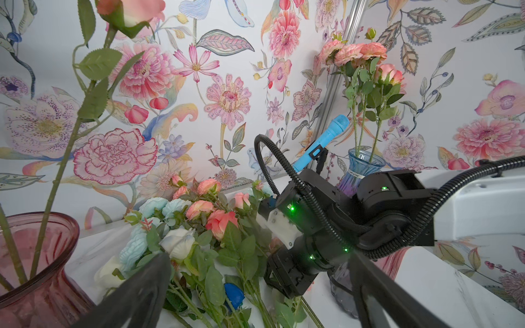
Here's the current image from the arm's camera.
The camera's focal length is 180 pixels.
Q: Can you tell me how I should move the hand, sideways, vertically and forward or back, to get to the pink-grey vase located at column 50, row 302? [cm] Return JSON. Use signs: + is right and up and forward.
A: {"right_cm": -20.6, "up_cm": -11.1, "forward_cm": 4.0}
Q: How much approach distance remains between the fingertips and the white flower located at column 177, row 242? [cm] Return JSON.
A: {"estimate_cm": 17.7}
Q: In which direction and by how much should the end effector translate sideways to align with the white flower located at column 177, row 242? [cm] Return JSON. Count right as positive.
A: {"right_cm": -15.2}
